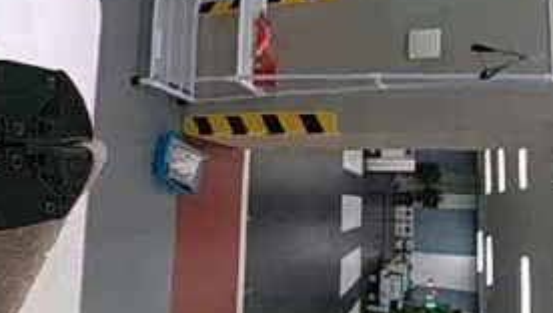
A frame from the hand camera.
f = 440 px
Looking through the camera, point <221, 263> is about 2.8 m away.
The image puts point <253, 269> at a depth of 3.3 m.
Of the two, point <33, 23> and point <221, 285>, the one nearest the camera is point <33, 23>.
